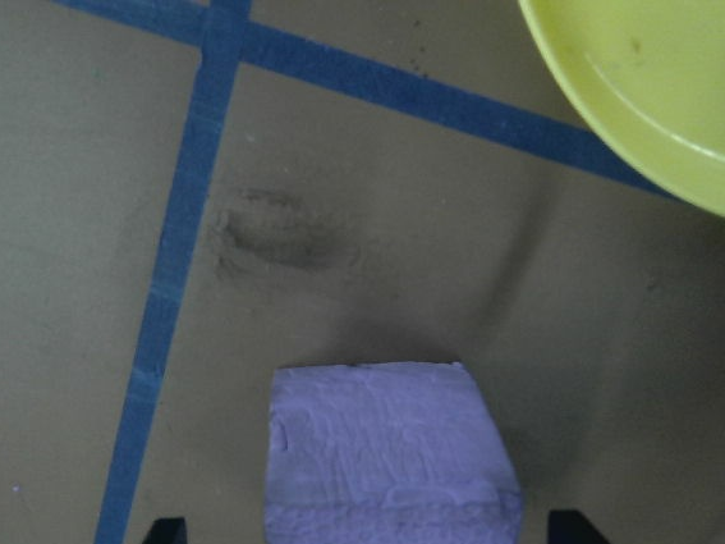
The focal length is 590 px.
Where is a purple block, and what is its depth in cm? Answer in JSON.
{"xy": [394, 506], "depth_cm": 12.3}
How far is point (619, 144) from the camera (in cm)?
13.7
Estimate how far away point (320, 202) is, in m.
0.17
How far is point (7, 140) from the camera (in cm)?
16.1
